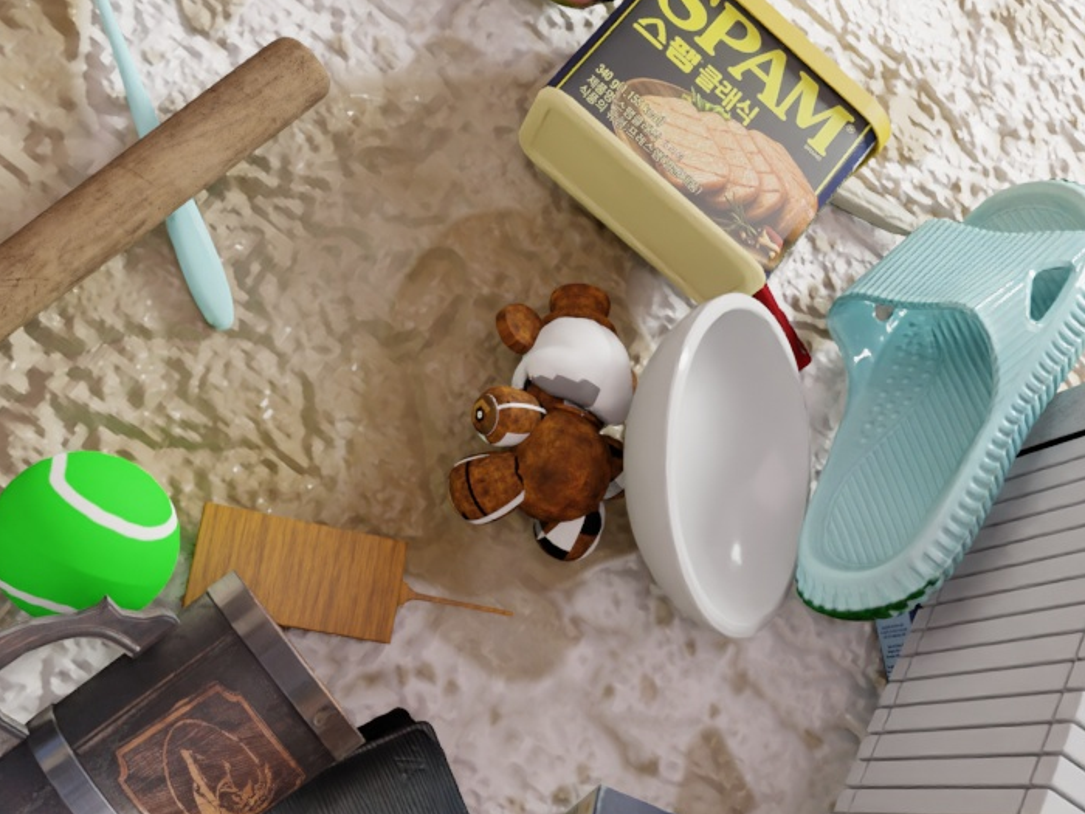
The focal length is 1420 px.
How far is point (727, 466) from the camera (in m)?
0.605
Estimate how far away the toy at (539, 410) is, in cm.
61.9
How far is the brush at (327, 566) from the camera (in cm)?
58.4
